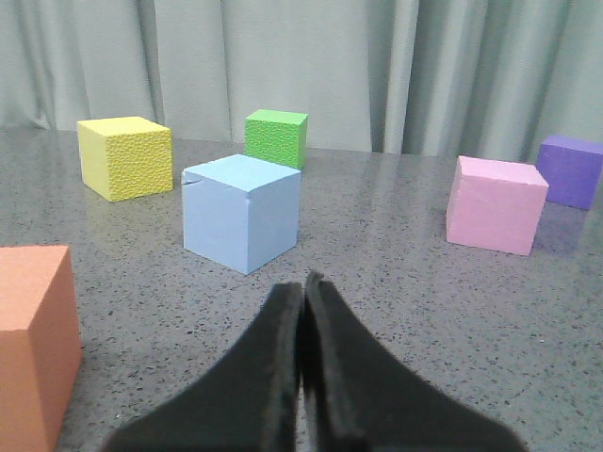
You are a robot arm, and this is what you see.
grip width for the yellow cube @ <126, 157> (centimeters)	8.6
